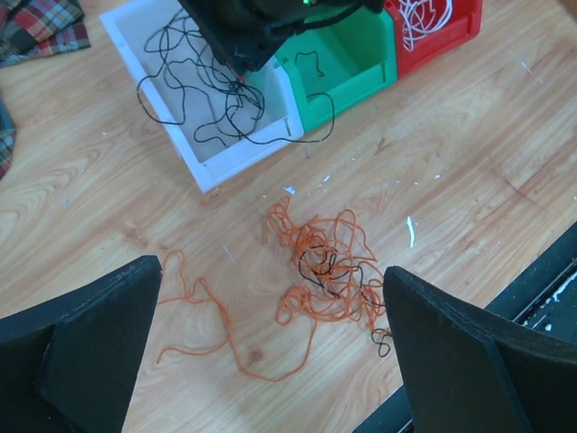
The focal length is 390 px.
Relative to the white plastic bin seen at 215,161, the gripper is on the right.
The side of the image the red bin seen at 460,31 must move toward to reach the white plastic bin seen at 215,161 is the left.
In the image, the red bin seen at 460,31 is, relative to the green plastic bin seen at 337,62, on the right.
